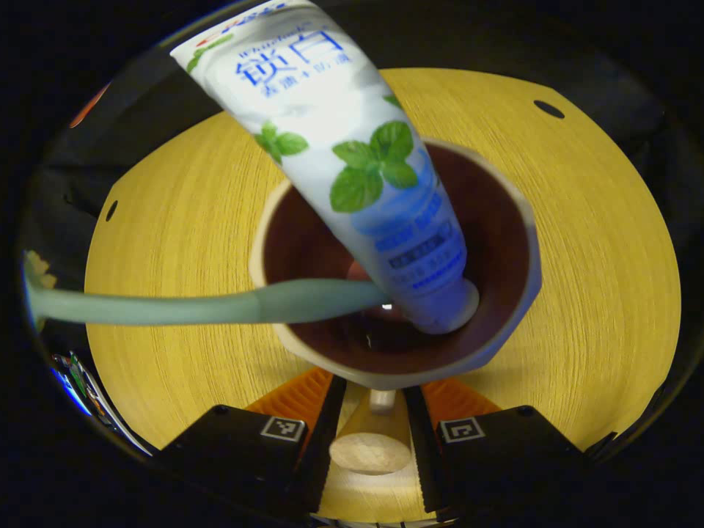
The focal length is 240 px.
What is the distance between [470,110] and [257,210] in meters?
0.242

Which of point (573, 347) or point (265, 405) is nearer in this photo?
point (265, 405)

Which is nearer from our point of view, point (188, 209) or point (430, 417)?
point (430, 417)

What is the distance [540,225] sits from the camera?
0.442 ft

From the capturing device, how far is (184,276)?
0.170 meters

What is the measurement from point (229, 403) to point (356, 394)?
110mm

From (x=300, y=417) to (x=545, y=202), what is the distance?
0.229 metres

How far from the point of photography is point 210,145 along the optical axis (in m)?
0.222

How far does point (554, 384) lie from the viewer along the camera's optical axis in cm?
9.9

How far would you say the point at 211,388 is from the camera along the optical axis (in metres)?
0.143

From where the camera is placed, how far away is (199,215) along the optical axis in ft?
0.610

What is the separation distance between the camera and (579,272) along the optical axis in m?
0.116

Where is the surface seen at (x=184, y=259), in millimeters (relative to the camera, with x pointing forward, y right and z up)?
(175, -155, 7)

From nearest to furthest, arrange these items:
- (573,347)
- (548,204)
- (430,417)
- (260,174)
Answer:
1. (430,417)
2. (573,347)
3. (548,204)
4. (260,174)

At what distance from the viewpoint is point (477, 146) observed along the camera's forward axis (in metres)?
0.164

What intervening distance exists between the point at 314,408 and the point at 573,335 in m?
0.179

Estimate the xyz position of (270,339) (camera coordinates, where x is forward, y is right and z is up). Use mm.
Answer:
(149, -58, -59)

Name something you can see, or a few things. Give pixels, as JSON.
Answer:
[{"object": "toothbrush", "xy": [208, 306]}, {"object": "toothpaste", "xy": [354, 158]}, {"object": "cup", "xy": [394, 351]}]
